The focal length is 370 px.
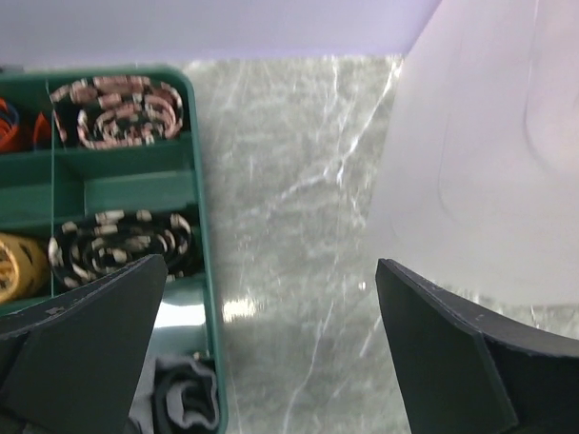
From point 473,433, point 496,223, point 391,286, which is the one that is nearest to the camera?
point 473,433

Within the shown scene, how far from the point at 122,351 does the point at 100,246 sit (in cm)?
22.6

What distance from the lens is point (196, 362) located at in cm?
26.0

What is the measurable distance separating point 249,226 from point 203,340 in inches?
4.55

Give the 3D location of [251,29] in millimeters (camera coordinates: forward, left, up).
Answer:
(404, 41, 203)

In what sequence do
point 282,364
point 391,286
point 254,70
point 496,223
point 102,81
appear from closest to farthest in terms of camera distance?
point 391,286 < point 496,223 < point 102,81 < point 282,364 < point 254,70

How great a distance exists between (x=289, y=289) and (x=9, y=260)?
236 millimetres

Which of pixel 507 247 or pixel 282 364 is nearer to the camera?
pixel 507 247

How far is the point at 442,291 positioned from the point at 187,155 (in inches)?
11.37

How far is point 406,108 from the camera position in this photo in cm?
37.5

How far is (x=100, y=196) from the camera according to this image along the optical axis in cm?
36.1

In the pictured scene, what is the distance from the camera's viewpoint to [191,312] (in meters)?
0.342

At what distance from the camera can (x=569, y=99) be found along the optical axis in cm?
15.0

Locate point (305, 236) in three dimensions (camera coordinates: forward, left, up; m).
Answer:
(0.380, -0.016, -0.020)

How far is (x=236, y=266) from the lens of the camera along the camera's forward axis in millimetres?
363

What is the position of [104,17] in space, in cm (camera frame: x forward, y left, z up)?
(36.2, 18.2, 19.6)

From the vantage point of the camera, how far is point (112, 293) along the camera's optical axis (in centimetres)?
10.4

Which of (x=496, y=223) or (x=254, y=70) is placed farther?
(x=254, y=70)

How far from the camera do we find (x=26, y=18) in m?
0.352

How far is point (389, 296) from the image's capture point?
0.131 m

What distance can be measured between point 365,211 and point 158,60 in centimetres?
28.4

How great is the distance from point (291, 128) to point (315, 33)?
0.113 m

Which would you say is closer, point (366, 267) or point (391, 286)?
point (391, 286)
